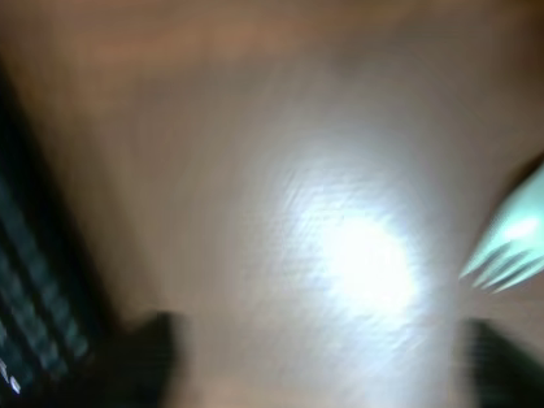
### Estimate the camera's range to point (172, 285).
The depth is 22.2 centimeters.

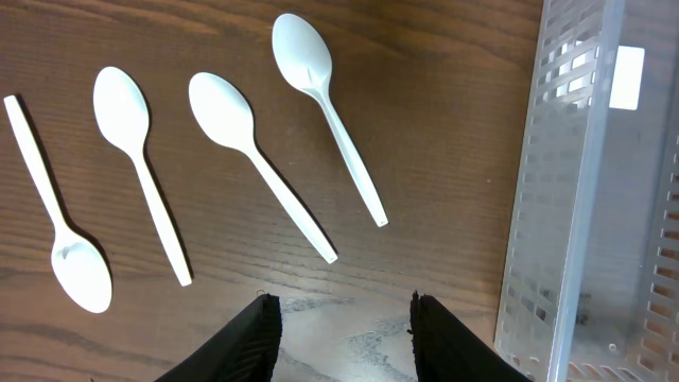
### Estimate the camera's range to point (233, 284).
The depth is 25.7 centimeters.

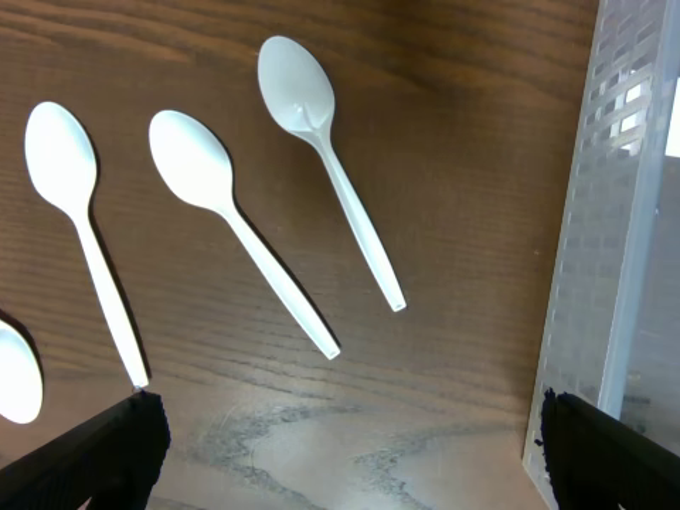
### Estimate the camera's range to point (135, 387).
The depth is 26.2 centimeters.

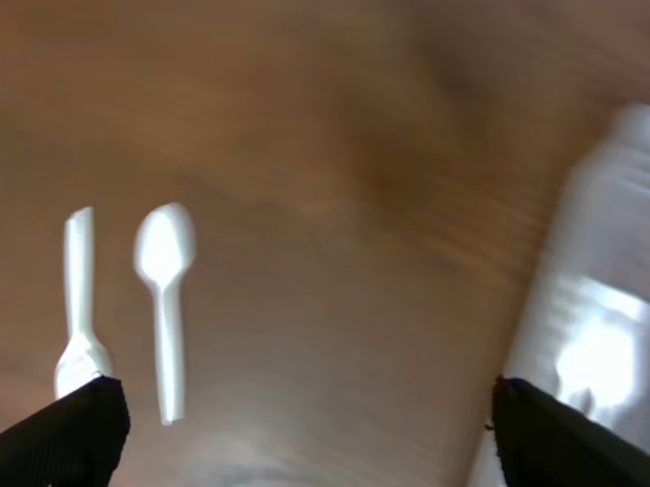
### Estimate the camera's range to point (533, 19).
The depth is 39.6 centimeters.

